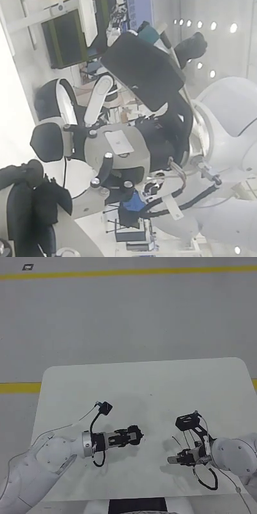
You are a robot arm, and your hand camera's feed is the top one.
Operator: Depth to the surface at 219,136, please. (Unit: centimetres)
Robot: 30 cm.
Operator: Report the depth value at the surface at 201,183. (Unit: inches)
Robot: 12 in.
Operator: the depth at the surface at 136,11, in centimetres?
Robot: 631 cm.
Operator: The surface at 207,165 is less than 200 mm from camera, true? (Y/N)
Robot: N.
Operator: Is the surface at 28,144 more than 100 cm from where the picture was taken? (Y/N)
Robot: N.
